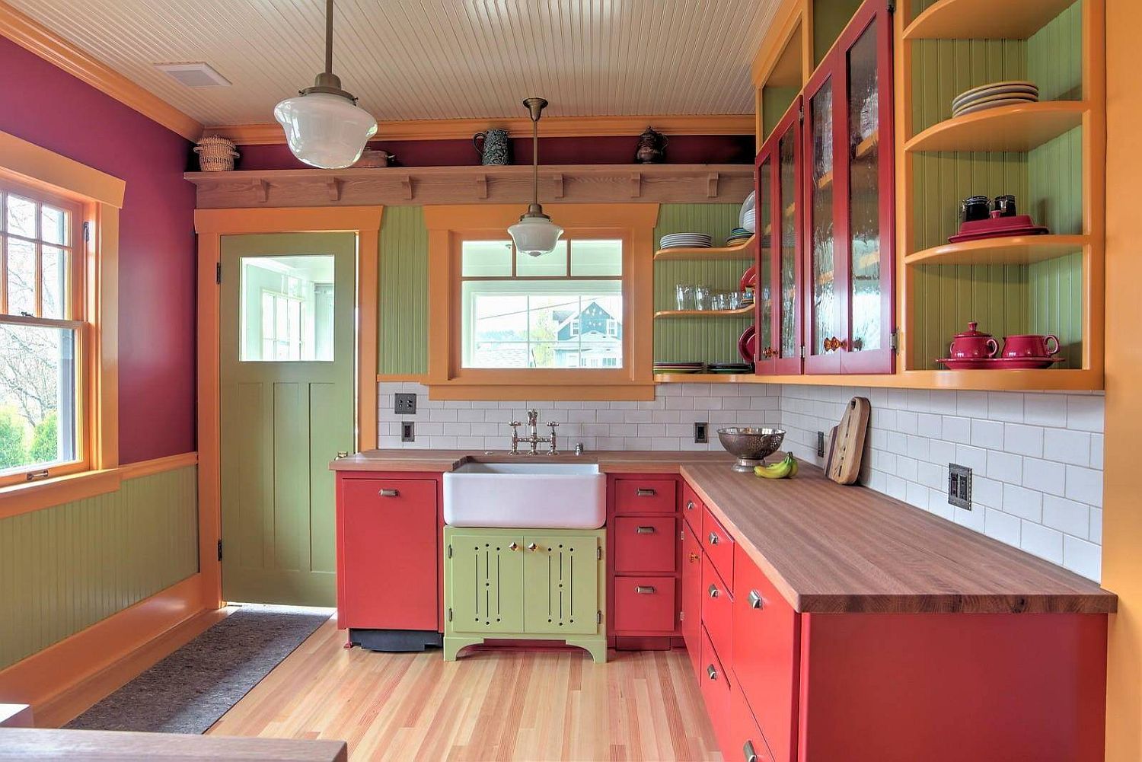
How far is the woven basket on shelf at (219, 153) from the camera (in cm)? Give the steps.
Edge pixels: (195, 152), (238, 152)
Actual size: about 23.0 cm
Apparent size = 238 - 195 = 43 px
Focal length: about 620 px
Depth = focal length * actual size / apparent size = 620 * 23.0 / 43 = 331.6 cm
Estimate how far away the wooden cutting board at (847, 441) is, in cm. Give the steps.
Edge pixels: (855, 396), (840, 484)
Actual size: about 32.9 cm
Apparent size = sqrt((855 - 840)^2 + (484 - 396)^2) = 89 px
Depth = focal length * actual size / apparent size = 620 * 32.9 / 89 = 229.2 cm
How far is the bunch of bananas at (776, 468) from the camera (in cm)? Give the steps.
Edge pixels: (756, 476), (796, 459)
Actual size: about 16.8 cm
Apparent size = sqrt((796 - 756)^2 + (476 - 459)^2) = 43 px
Depth = focal length * actual size / apparent size = 620 * 16.8 / 43 = 242.2 cm
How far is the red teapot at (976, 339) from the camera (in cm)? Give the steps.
Edge pixels: (949, 344), (998, 344)
Actual size: about 10.4 cm
Apparent size = 998 - 949 = 49 px
Depth = focal length * actual size / apparent size = 620 * 10.4 / 49 = 131.6 cm
